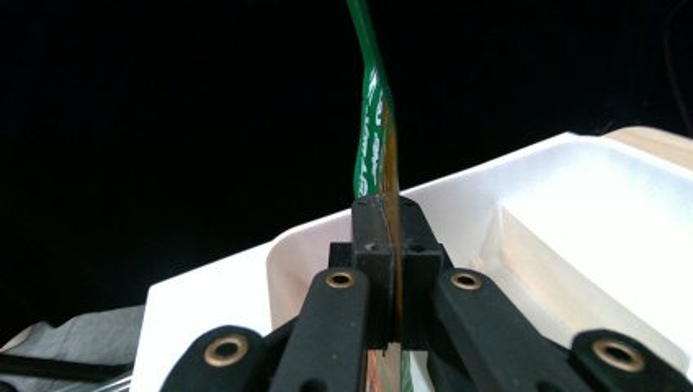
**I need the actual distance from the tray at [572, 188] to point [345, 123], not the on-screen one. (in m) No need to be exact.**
0.70 m

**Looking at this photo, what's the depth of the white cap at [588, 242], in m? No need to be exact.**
I can't spot any white cap.

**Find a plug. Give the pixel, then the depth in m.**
This photo doesn't show any plug.

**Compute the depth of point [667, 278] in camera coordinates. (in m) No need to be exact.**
0.22 m

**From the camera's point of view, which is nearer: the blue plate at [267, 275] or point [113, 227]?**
I'd need a view that shows the blue plate, and this one doesn't.

